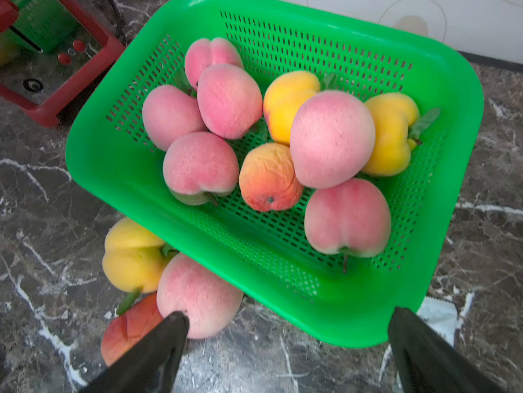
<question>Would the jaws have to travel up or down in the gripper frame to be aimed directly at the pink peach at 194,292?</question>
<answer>down</answer>
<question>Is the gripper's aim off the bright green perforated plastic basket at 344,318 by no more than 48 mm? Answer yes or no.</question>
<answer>no</answer>
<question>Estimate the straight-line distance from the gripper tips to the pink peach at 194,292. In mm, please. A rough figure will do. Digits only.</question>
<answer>133</answer>
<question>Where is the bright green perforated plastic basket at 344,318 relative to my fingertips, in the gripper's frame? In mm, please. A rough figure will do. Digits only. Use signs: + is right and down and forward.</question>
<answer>[38, 57, 42]</answer>
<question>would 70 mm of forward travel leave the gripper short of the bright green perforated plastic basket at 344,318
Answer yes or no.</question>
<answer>no</answer>
